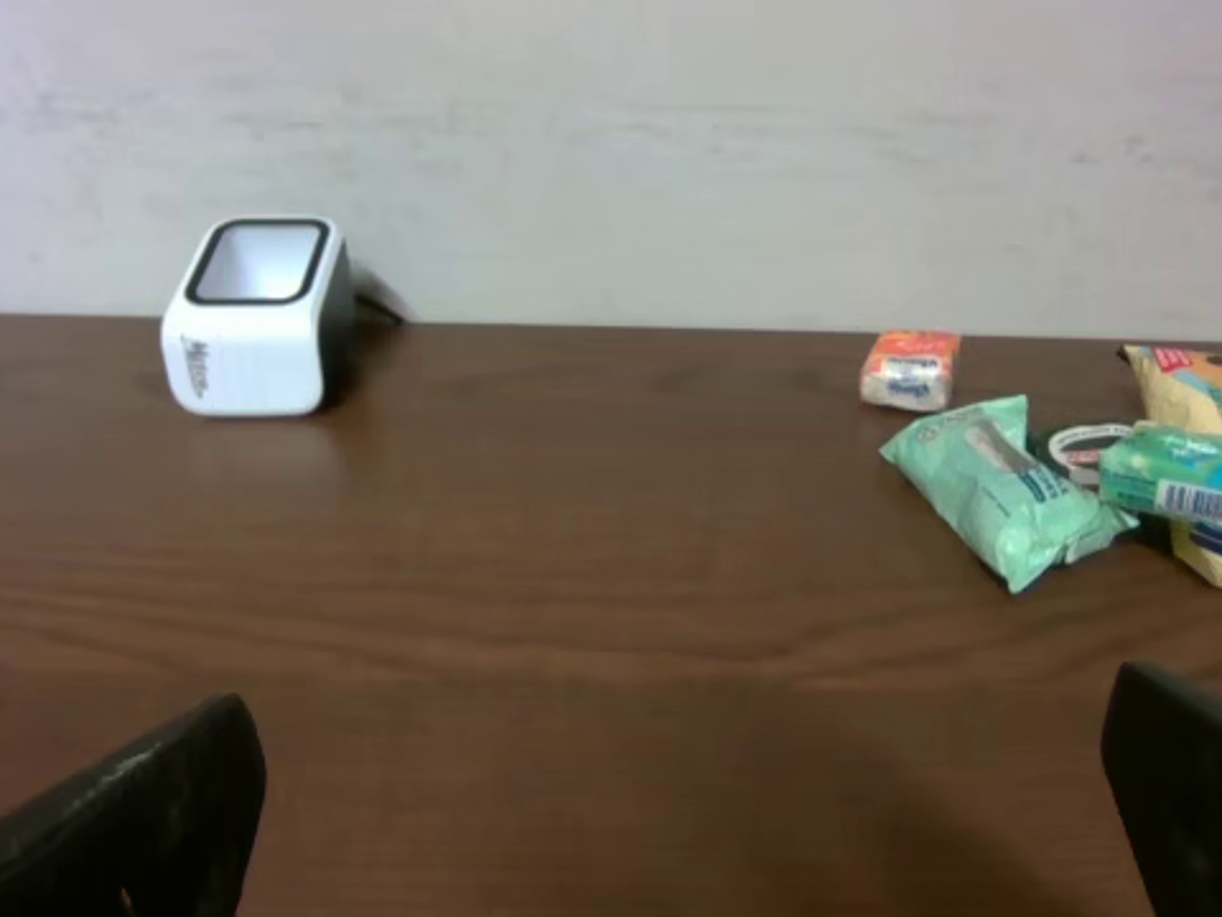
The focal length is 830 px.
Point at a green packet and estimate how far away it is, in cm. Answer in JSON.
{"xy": [1024, 518], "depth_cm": 36.5}
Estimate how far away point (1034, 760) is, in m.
0.291
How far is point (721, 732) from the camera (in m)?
0.299
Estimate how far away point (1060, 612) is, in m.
0.357
